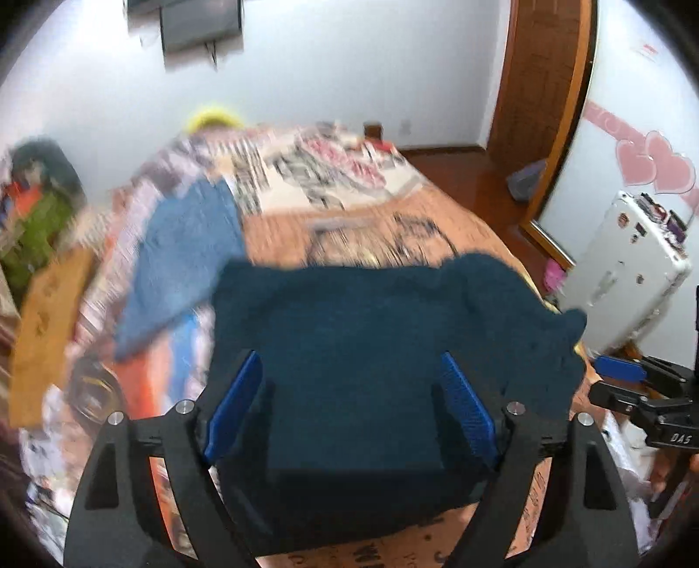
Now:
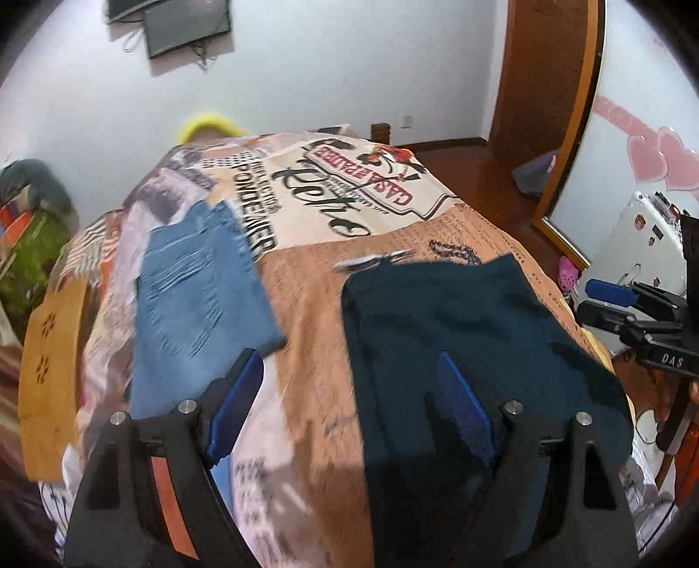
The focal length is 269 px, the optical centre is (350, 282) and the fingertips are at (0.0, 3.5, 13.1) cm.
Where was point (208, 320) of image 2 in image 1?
[195, 267]
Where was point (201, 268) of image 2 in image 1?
[195, 228]
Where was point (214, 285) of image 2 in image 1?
[205, 242]
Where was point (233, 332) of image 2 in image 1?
[215, 275]
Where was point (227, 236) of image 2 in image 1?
[220, 205]
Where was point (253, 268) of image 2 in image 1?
[238, 227]
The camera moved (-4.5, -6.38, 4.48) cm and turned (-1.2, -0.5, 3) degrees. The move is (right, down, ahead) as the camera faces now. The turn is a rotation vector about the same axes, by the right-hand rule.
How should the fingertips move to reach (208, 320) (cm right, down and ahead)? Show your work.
Same point in image 1: (195, 267)
Lens distortion: too large to triangulate
Depth by eye ≈ 26.2 cm
Right of the camera ≈ -15.5 cm
Down from the camera ≈ 4.1 cm
From the fingertips = (right, down, depth) - fingertips = (-15.5, 4.1, 26.2) - (0.0, 3.5, 13.1) = (-15.5, 0.6, 13.1) cm
Between the fingers? no
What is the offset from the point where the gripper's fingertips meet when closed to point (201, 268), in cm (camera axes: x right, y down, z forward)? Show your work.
Same point in image 1: (195, 228)
Lens distortion: too large to triangulate
Depth by eye ≈ 30.8 cm
Right of the camera ≈ -19.3 cm
Down from the camera ≈ -1.9 cm
From the fingertips = (right, down, depth) - fingertips = (-19.3, -1.9, 30.8) - (0.0, 3.5, 13.1) = (-19.3, -5.4, 17.7) cm
Between the fingers? no
